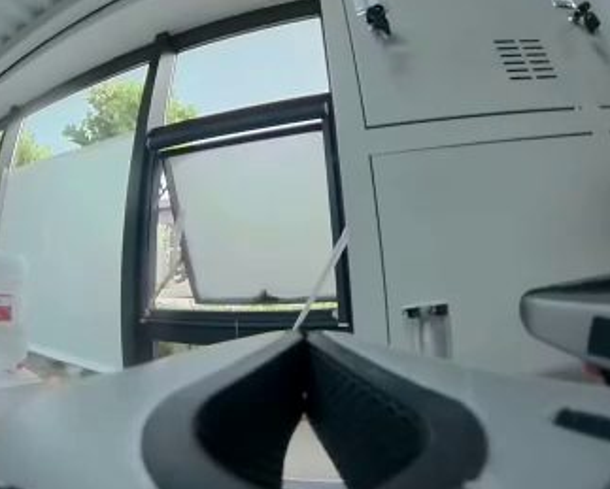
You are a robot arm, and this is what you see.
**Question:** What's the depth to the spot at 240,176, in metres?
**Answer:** About 1.237 metres

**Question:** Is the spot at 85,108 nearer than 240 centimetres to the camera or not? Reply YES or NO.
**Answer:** YES

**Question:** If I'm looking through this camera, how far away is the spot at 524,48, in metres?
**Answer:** About 0.233 metres

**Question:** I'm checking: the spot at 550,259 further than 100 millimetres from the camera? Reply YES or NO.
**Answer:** YES

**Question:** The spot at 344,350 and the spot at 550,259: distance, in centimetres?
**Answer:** About 24.9 centimetres

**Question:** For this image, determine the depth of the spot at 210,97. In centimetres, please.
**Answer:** About 126.9 centimetres

